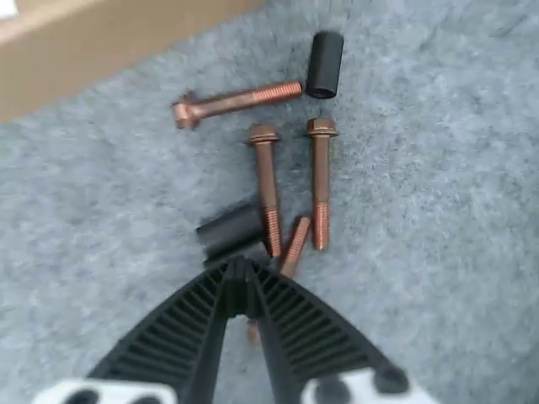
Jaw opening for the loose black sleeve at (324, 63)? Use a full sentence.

To fit around the loose black sleeve at (324, 63), the fingers should spread 2cm.

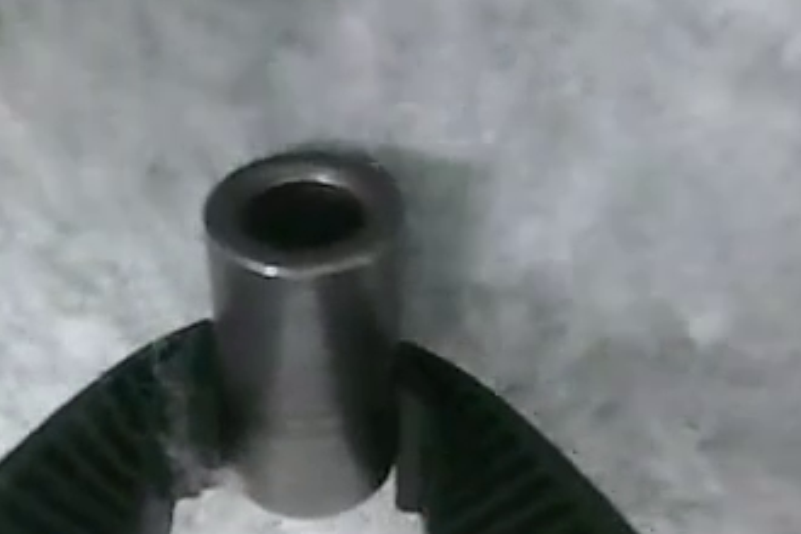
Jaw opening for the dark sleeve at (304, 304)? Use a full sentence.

To fit around the dark sleeve at (304, 304), the fingers should spread 2cm.

